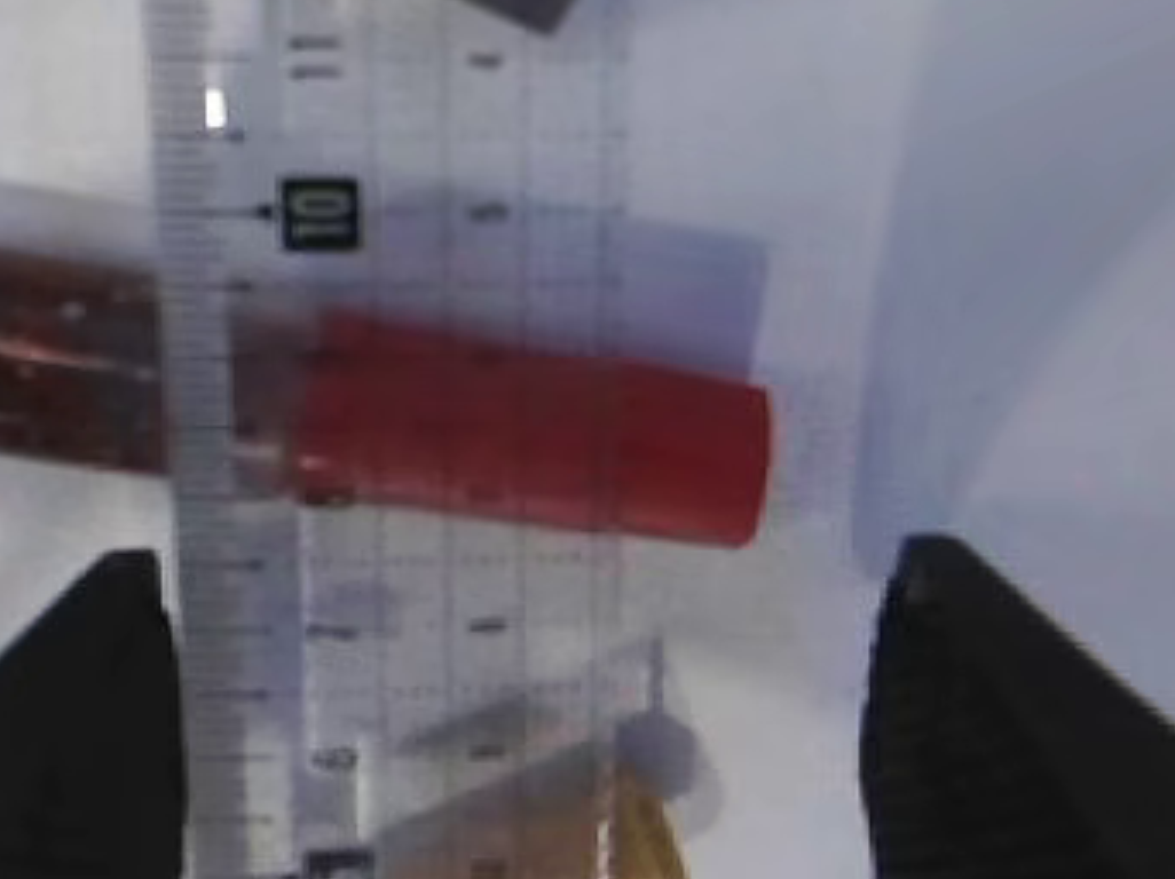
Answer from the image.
the red cap estimated length (centimetres):
3.3
the red cap breadth (centimetres):
1.2
distance camera to the red cap (centimetres):
11.8
